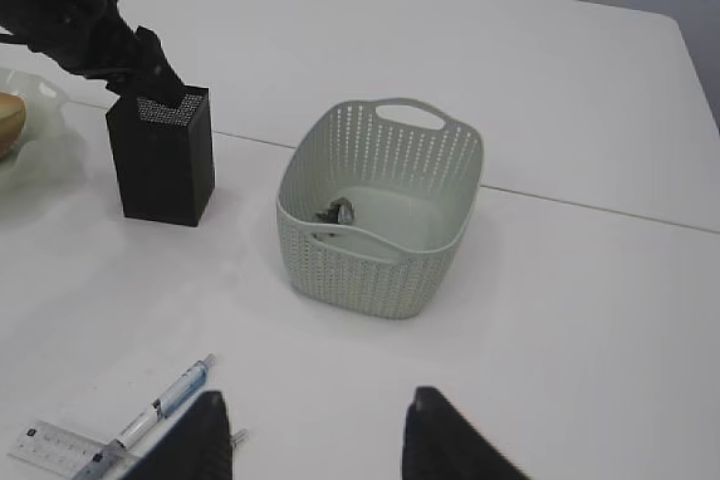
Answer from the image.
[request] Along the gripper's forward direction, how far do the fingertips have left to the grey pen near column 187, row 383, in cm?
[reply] 28.5
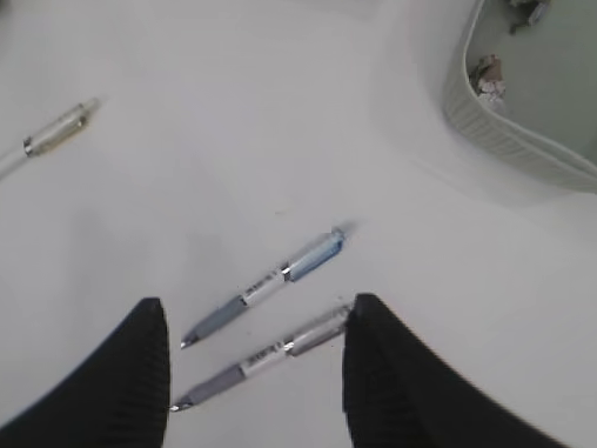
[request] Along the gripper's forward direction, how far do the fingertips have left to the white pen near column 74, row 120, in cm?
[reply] 31.9
